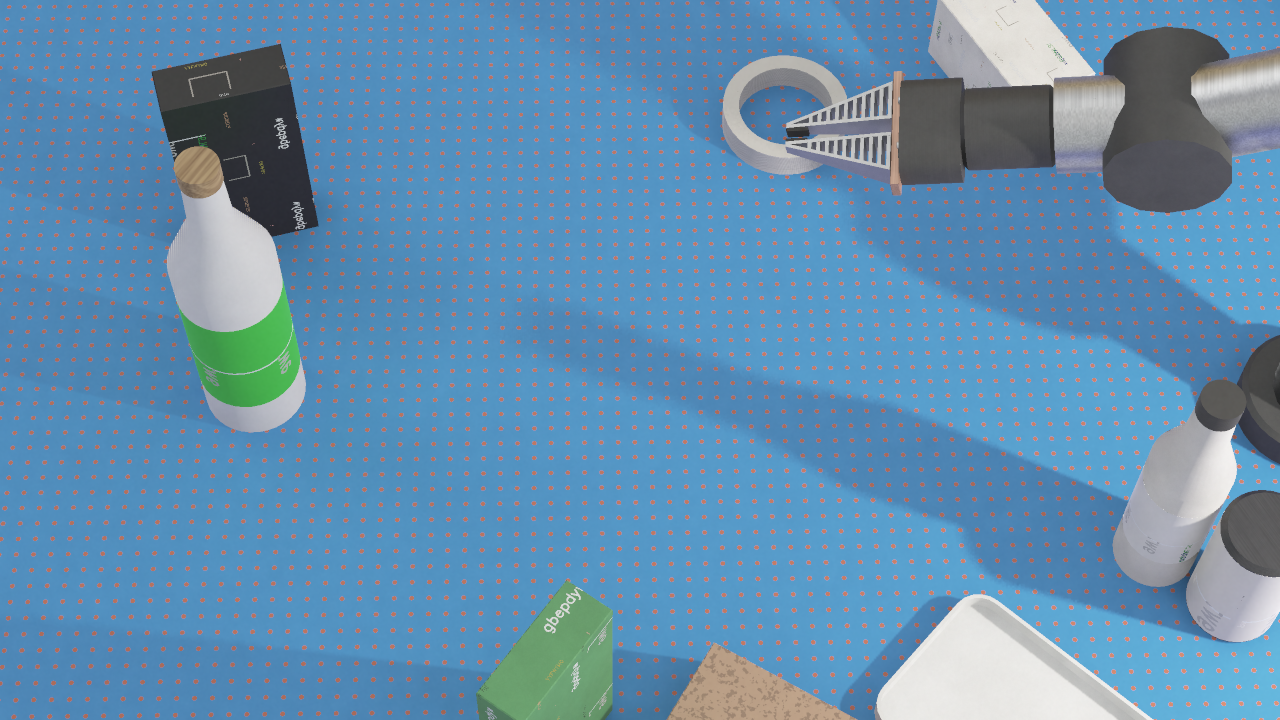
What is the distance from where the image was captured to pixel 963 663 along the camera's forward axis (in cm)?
171.0

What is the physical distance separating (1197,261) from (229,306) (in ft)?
2.51

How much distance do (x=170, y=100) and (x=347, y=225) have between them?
0.22 m

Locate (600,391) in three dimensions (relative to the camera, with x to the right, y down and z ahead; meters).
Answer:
(-0.030, 0.024, 1.820)

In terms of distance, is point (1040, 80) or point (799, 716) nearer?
point (799, 716)

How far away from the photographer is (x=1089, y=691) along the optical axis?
1700 millimetres

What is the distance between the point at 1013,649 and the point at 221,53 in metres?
0.81

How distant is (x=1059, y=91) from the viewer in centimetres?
151.5

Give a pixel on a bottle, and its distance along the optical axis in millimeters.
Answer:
(233, 303), 1639 millimeters

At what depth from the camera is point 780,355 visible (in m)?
1.84

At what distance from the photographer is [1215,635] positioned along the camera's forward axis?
1.72m

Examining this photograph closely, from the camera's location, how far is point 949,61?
1956mm

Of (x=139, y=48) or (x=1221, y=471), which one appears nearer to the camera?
(x=1221, y=471)

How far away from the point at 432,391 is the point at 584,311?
13.6 centimetres

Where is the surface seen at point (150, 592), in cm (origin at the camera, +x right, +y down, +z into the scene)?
(-35.6, 16.9, 173.3)

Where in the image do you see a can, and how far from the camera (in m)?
(1239, 571), 1.631 m

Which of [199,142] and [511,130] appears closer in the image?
[199,142]

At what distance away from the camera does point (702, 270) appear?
187.6cm

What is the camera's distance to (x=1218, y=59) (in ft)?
4.96
